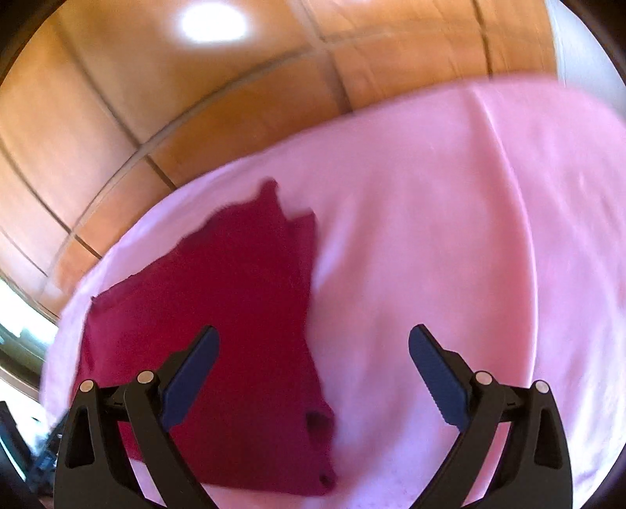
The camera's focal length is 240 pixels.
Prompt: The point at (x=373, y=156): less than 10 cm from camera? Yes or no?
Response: No

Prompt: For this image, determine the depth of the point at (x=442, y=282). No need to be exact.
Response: 14 cm

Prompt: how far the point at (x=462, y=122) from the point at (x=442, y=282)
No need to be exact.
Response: 23 cm

